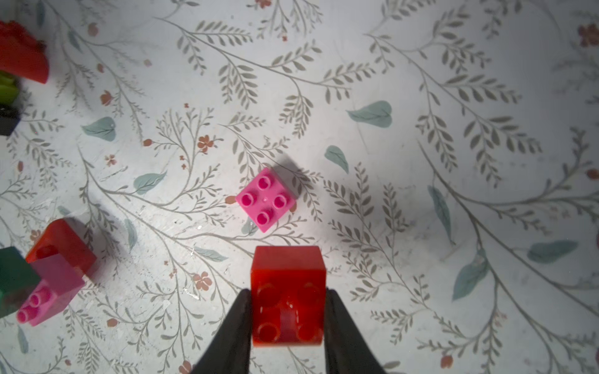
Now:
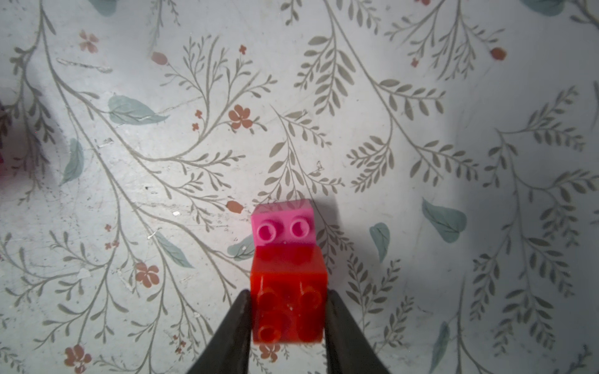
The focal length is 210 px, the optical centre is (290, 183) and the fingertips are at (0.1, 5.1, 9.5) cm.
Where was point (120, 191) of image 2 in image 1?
[162, 234]
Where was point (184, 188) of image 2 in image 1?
[196, 207]
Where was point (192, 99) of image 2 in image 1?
[174, 151]
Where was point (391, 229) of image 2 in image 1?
[339, 145]
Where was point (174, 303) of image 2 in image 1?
[228, 292]
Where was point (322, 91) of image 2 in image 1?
[241, 94]
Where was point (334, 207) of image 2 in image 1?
[292, 158]
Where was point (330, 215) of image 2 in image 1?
[292, 164]
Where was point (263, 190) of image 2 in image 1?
[241, 177]
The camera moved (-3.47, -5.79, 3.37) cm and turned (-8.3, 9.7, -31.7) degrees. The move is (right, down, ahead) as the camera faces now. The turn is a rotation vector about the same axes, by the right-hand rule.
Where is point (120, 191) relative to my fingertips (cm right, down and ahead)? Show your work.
Match in image 1: (162, 234)
Lens distortion: small
With the camera's turn undone = (162, 234) rotated by (8.3, -9.7, 31.7) degrees = (108, 114)
Shift in y = 114 − 191 = -77 px
Pixels from centre = 114 − 183 = -69 px
Depth = (focal length × move down − pixels from centre × move ahead) ÷ shift = (210 × (-5.79) − (-69) × 3.37) ÷ (-77) = (-1215.9 − (-232.53)) ÷ (-77) = -983.37 ÷ (-77) = 12.8 cm
Right of the camera = (x − centre x) × depth ÷ focal length = (120 − 290) × 12.8 ÷ 210 = -10.4 cm
Down from the camera = (y − centre y) × depth ÷ focal length = (191 − 183) × 12.8 ÷ 210 = 0.5 cm
Offset = (right, down, depth) − fingertips = (-10.4, 0.5, 12.8) − (0.1, 5.1, 9.5) = (-10.5, -4.6, 3.3) cm
Between the fingers? no
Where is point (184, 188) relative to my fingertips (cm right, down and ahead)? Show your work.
Match in image 1: (196, 207)
Lens distortion: small
With the camera's turn undone = (196, 207) rotated by (8.3, -9.7, 31.7) degrees = (160, 110)
Shift in y = 110 − 188 = -78 px
Pixels from centre = 110 − 183 = -73 px
Depth = (focal length × move down − pixels from centre × move ahead) ÷ shift = (210 × (-5.79) − (-73) × 3.37) ÷ (-78) = (-1215.9 − (-246.01)) ÷ (-78) = -969.89 ÷ (-78) = 12.4 cm
Right of the camera = (x − centre x) × depth ÷ focal length = (184 − 290) × 12.4 ÷ 210 = -6.3 cm
Down from the camera = (y − centre y) × depth ÷ focal length = (188 − 183) × 12.4 ÷ 210 = 0.3 cm
Offset = (right, down, depth) − fingertips = (-6.3, 0.3, 12.4) − (0.1, 5.1, 9.5) = (-6.4, -4.8, 2.9) cm
Between the fingers? no
